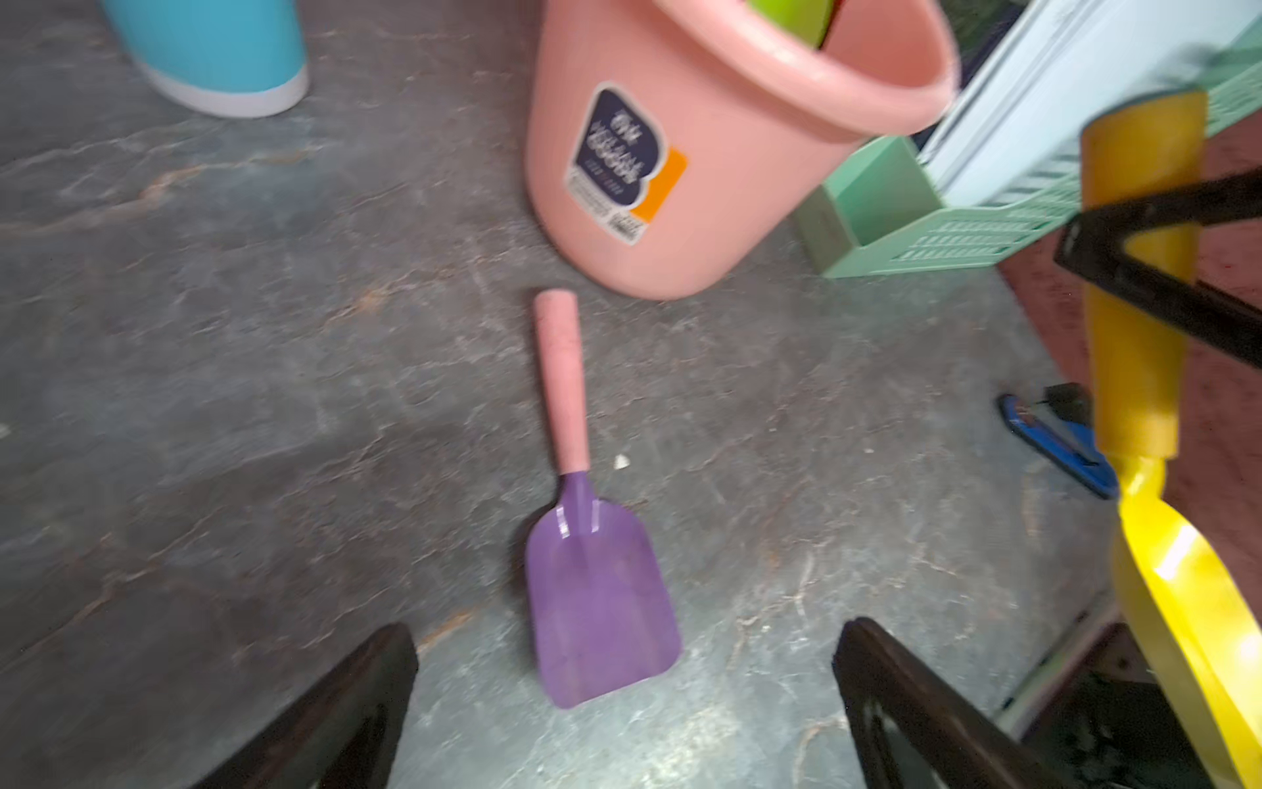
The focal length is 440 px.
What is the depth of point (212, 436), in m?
0.201
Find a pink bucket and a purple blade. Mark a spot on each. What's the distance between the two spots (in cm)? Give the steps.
Pink bucket: at (694, 119), depth ≈ 18.7 cm
Purple blade: at (607, 631), depth ≈ 22.2 cm
Difference across the image ≈ 22.3 cm
Depth difference = 22.2 − 18.7 = 3.5 cm
Straight-line distance = √(difference across the image² + depth difference²) = √(22.3² + 3.5²) = 22.6 cm
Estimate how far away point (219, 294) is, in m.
0.224
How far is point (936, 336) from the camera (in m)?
0.465
